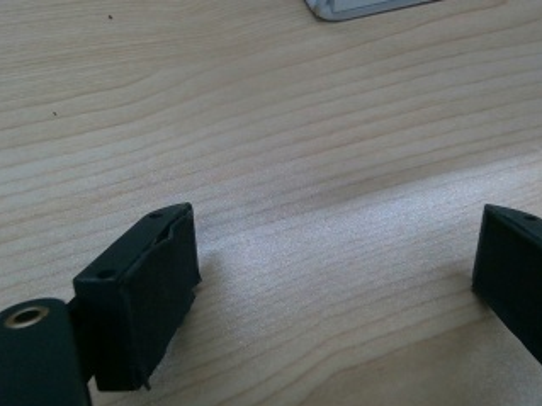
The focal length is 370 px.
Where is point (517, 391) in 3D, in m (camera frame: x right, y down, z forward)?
(0.061, 0.046, 0.085)

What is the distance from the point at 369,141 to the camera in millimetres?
125

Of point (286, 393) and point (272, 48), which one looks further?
point (272, 48)

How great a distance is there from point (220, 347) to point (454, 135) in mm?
102

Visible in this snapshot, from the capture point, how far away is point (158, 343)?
0.073 meters

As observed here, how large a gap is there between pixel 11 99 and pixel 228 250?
10.5 cm

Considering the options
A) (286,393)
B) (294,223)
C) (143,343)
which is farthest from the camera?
(294,223)

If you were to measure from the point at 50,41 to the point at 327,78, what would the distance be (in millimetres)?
117

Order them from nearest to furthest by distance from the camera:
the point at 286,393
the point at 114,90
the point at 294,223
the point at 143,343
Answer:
the point at 143,343 → the point at 286,393 → the point at 294,223 → the point at 114,90

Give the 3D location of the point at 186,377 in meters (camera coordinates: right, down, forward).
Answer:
(-0.021, 0.044, 0.093)

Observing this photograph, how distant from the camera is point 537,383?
86 millimetres

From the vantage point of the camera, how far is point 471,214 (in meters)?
0.109

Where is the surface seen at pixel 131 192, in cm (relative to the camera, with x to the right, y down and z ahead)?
(-4.4, -0.3, 12.1)

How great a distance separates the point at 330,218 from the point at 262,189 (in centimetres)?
2.4

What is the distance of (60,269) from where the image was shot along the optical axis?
11.0 cm

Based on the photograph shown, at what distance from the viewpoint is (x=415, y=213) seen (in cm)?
11.1

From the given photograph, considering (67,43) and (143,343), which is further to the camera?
(67,43)

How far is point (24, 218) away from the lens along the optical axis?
11.9 centimetres

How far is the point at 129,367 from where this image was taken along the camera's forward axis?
67 mm

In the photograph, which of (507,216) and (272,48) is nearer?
(507,216)

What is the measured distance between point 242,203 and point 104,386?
62 millimetres

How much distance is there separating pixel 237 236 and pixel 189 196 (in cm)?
2.1

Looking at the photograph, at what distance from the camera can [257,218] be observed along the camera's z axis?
0.373ft
